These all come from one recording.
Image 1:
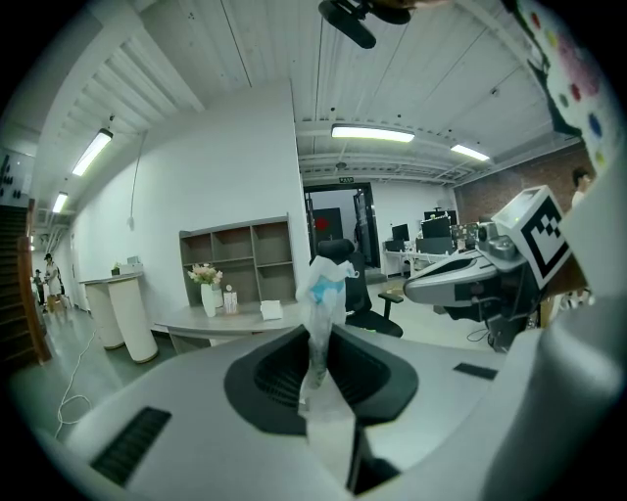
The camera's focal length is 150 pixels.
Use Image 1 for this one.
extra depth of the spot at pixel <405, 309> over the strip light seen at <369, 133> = 15 in
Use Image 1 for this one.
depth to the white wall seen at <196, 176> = 40 in
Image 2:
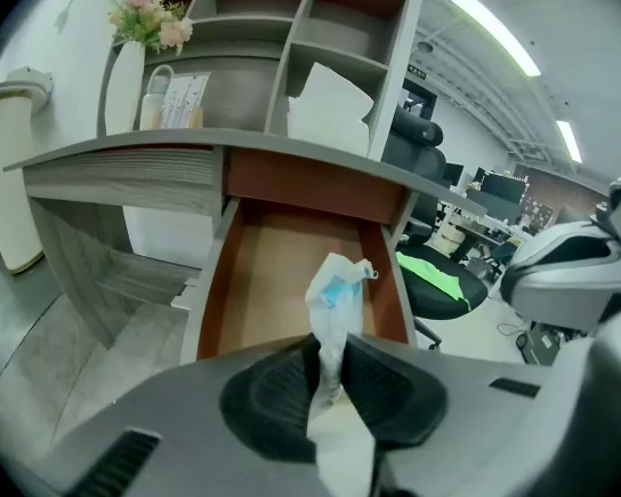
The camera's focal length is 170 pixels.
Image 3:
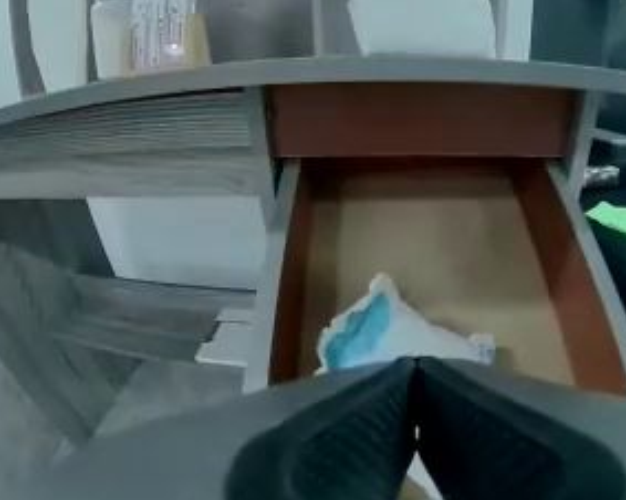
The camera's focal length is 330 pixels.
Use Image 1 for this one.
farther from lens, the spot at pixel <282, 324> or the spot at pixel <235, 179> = the spot at pixel <235, 179>
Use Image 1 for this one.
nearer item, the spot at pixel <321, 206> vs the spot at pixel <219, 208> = the spot at pixel <219, 208>
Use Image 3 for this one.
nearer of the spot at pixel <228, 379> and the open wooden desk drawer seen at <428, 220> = the open wooden desk drawer seen at <428, 220>
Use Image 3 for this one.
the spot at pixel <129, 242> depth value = 30 in
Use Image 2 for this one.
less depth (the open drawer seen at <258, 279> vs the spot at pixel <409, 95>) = the open drawer seen at <258, 279>
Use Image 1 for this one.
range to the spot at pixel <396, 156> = 96 in
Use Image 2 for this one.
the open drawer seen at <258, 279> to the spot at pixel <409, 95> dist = 161 in
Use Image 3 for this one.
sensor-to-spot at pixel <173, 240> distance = 28 in
